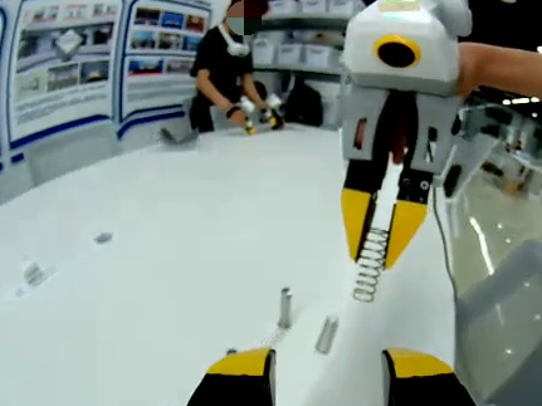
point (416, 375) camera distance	66 mm
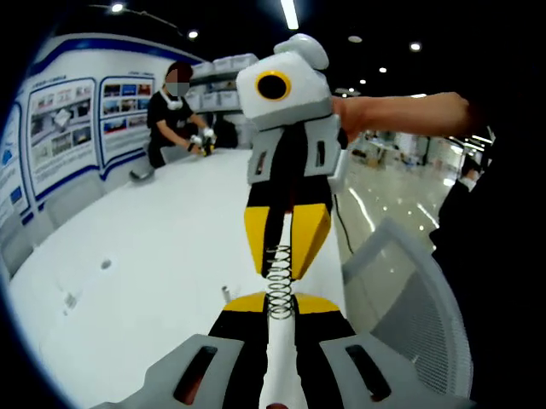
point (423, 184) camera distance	3848 mm
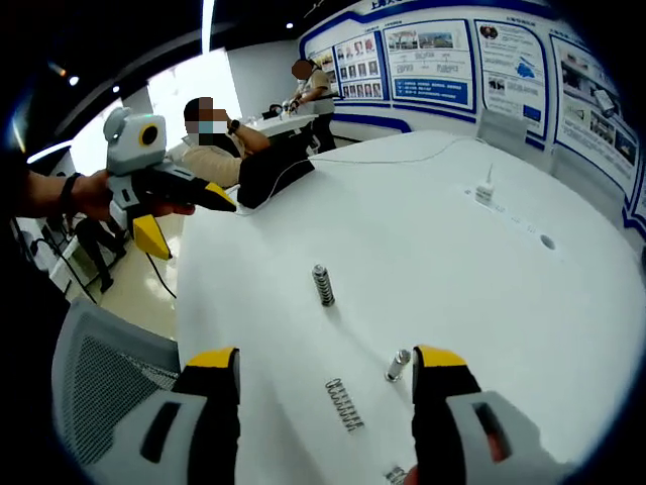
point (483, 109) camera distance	1130 mm
